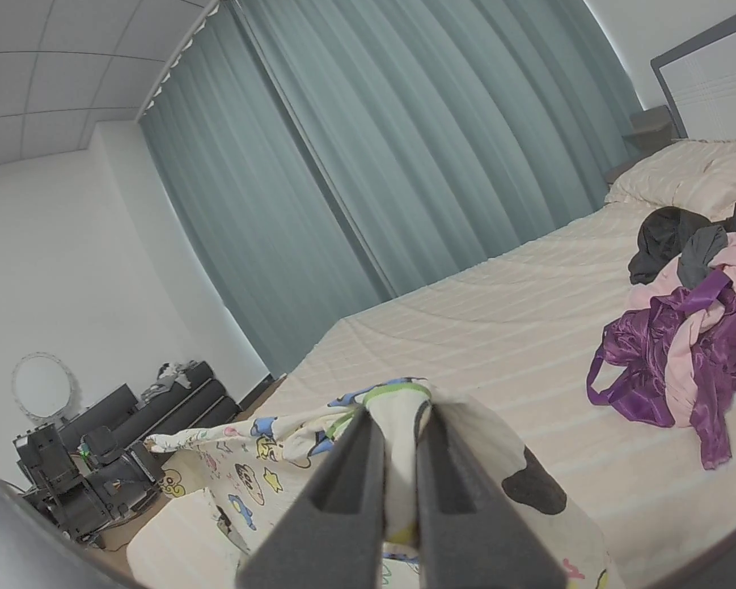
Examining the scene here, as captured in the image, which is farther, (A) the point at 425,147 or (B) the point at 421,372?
(A) the point at 425,147

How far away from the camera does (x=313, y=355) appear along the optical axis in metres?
1.400

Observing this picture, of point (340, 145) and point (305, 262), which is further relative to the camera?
point (305, 262)

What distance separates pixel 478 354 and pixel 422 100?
1285mm

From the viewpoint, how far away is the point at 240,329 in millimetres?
2607

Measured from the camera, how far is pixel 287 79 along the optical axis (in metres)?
1.497

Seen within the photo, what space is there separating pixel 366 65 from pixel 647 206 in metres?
1.495

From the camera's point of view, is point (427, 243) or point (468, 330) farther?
point (427, 243)

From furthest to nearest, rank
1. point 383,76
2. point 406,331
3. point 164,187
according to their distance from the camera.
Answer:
point 164,187 > point 383,76 > point 406,331

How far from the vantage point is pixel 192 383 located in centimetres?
215.5

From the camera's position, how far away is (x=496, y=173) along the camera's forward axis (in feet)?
4.282

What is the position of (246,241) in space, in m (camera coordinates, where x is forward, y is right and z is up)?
(2.132, -0.926, 0.384)

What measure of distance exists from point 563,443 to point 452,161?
1360mm

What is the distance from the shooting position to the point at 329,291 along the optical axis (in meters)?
2.002

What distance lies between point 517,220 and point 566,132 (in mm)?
525

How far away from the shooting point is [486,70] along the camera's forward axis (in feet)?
3.612

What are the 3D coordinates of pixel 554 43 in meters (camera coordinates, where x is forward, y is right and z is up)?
(0.950, 0.924, 1.215)

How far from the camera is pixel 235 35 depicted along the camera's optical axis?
149.3 cm

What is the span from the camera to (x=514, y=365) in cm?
57.8

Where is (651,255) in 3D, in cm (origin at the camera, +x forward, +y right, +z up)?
(45.4, 59.6, 5.9)

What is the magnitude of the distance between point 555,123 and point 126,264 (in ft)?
10.928

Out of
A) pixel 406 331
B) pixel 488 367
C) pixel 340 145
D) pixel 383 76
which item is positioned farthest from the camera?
pixel 340 145

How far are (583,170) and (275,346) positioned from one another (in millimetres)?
2533
